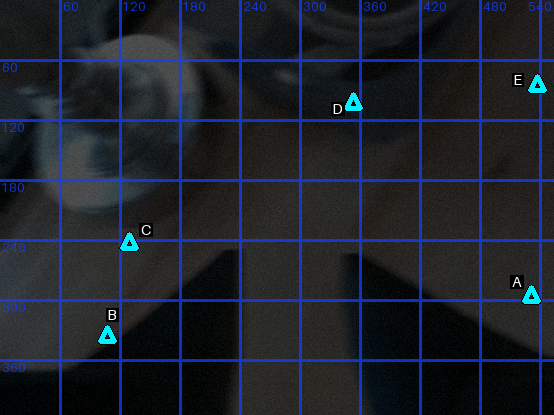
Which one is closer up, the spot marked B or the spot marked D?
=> The closer one is the spot marked D.
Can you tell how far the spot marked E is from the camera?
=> 26.6 centimeters or so.
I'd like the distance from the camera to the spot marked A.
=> Depth: 23.7 centimeters.
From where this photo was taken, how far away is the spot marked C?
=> That's 31.7 centimeters.
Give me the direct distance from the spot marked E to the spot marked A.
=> Approximately 11.5 centimeters.
